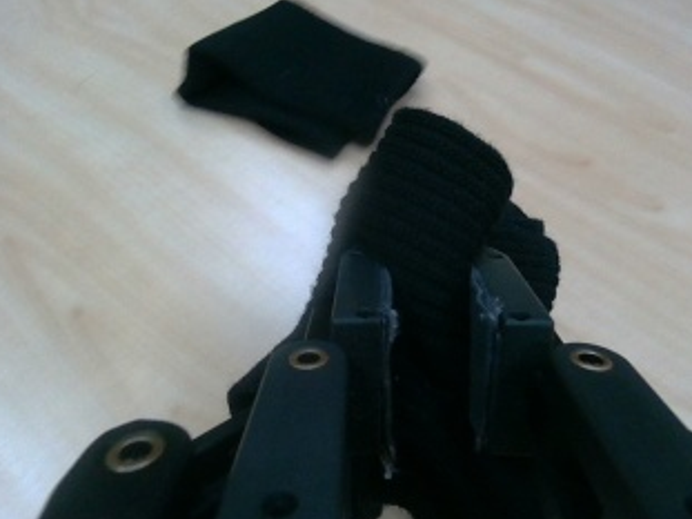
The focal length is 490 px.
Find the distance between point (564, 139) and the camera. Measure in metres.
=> Around 0.262 metres
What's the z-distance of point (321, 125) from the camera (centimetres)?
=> Around 23.9 centimetres
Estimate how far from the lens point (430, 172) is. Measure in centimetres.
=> Around 9.9 centimetres
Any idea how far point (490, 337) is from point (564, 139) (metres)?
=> Around 0.227 metres
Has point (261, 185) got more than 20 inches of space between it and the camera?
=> No
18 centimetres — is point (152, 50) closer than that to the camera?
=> No
